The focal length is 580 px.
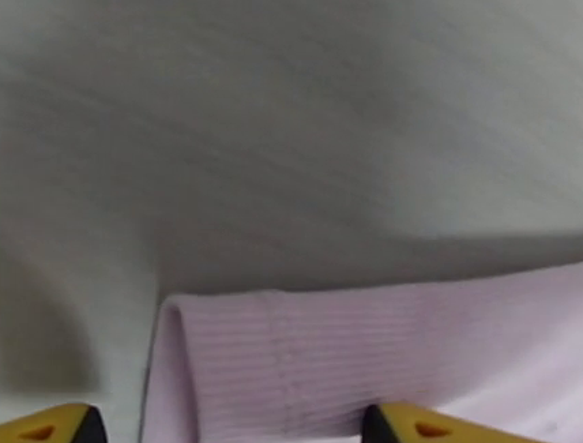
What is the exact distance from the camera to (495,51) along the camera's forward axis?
0.09 meters

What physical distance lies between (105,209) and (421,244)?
0.06 metres

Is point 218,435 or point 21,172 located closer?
point 21,172

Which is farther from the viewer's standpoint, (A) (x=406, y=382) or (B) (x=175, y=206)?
(A) (x=406, y=382)

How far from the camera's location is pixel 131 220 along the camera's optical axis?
8.5cm

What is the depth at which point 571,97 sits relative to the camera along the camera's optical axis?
100 millimetres

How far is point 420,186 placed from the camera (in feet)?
0.32

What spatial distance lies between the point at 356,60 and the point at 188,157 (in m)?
0.03

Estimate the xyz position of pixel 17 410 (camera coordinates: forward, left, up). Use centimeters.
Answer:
(9.5, 5.1, -3.7)

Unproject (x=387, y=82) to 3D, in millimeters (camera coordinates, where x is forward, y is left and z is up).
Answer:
(88, -15, 22)

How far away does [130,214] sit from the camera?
85 millimetres

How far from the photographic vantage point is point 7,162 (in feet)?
0.25

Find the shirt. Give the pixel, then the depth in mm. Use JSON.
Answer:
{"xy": [470, 348], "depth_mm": 113}

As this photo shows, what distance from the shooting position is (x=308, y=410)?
0.10 m

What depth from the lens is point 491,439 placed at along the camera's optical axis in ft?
0.26

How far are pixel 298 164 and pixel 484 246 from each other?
4.4 centimetres

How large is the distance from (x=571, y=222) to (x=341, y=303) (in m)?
0.06

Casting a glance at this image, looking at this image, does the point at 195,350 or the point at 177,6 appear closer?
the point at 177,6
